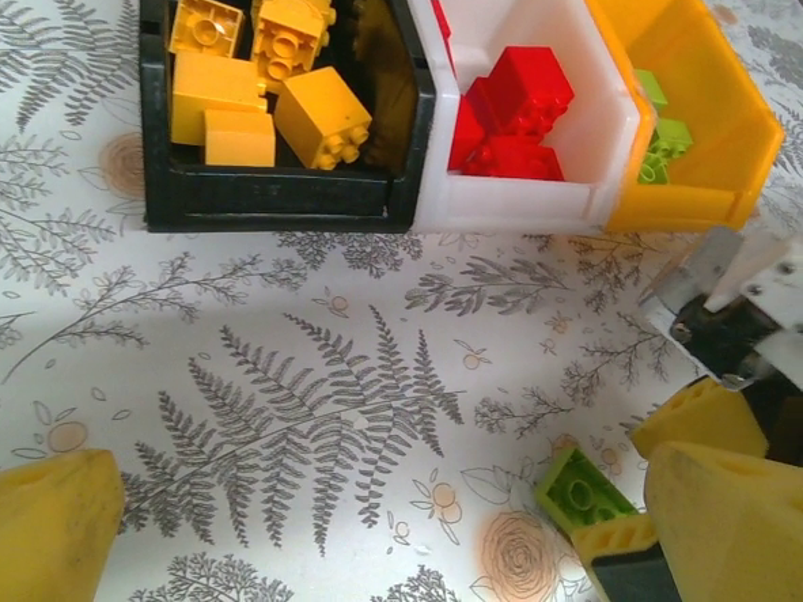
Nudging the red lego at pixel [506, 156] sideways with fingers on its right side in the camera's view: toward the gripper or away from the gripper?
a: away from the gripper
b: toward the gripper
b
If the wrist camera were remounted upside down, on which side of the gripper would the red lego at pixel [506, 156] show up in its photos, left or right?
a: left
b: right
a
